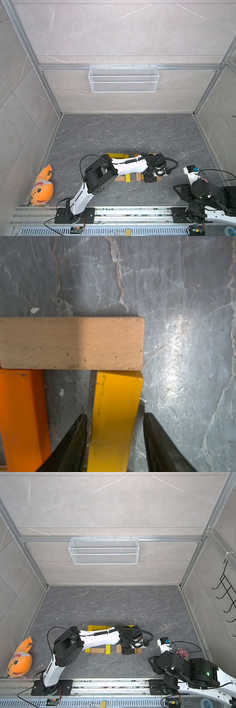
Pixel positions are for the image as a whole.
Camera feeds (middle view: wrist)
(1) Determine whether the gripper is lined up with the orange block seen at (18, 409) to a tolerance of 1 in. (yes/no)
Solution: No
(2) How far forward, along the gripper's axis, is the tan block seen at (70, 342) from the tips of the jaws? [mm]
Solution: Roughly 10 mm
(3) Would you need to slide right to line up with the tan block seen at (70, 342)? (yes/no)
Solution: No
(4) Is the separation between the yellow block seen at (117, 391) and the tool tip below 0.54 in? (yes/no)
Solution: No
